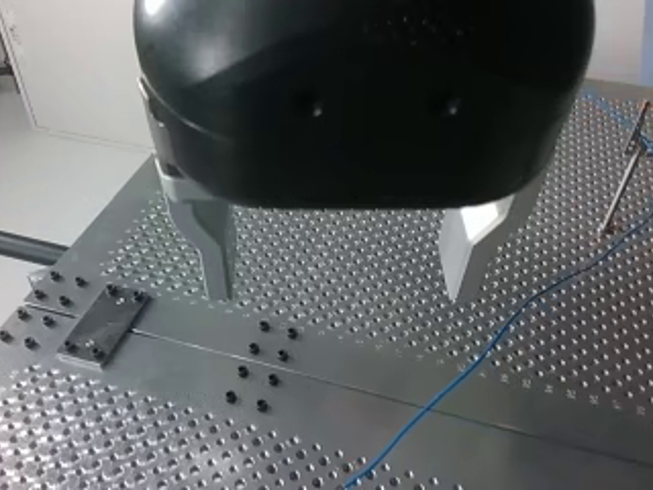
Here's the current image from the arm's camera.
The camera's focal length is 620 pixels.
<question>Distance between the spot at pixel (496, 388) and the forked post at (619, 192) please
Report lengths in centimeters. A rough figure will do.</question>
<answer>30 cm</answer>
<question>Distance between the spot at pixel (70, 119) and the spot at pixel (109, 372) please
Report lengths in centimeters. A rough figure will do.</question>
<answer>171 cm</answer>
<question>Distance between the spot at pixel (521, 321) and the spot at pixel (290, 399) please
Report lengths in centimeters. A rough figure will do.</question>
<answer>25 cm</answer>
